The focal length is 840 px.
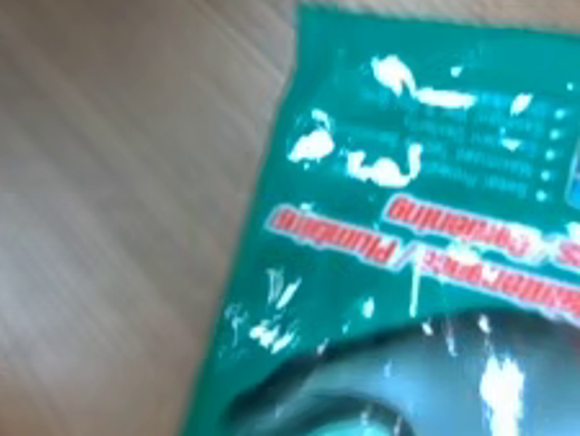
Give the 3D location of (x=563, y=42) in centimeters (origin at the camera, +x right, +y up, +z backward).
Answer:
(6.4, 4.1, -18.9)

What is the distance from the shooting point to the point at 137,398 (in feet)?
0.74

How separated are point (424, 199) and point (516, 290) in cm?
2.9

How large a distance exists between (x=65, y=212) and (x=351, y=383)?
101 mm

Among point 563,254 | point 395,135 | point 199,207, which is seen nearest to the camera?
point 563,254

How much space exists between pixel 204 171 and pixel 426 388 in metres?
0.09

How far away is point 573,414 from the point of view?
6.69 inches

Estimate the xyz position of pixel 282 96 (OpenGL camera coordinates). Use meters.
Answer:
(-0.002, 0.032, -0.220)

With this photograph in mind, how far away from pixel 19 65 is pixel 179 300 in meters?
0.09

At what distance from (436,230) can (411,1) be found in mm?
67

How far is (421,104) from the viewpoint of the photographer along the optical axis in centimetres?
19.7

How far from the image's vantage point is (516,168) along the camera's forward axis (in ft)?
0.61

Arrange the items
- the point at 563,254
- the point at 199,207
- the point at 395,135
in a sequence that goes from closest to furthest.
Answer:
1. the point at 563,254
2. the point at 395,135
3. the point at 199,207

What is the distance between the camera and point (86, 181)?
0.793 ft

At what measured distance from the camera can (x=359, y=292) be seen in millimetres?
193

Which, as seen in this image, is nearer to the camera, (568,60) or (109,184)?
(568,60)

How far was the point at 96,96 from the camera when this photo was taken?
24.6 centimetres

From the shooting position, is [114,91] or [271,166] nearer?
[271,166]

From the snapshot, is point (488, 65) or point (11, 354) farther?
point (11, 354)

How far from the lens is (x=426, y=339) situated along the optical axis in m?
0.18

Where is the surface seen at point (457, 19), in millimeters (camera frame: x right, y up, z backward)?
(44, 52, -213)

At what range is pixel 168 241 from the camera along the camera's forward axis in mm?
230

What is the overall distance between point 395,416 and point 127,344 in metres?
0.08
